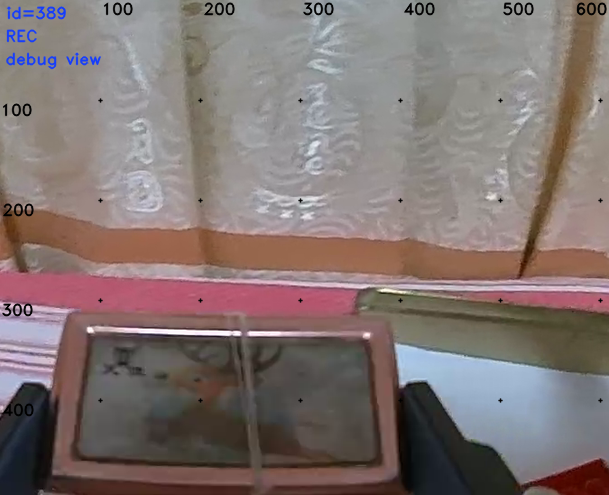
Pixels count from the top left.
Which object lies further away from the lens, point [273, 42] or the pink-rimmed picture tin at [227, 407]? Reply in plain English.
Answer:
Looks like point [273, 42].
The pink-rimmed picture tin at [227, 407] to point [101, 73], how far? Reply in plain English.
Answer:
Somewhere around 295 millimeters.
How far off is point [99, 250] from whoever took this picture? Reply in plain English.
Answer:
Estimated at 397 millimeters.
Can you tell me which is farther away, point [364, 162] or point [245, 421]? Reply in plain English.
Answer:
The more distant is point [364, 162].
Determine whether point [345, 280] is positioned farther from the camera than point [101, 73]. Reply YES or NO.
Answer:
YES
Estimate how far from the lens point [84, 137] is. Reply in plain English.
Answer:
About 358 millimeters from the camera.
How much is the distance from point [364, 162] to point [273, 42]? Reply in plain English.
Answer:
It's about 106 millimeters.
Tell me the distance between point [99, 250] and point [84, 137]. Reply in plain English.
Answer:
Around 89 millimeters, point to point.
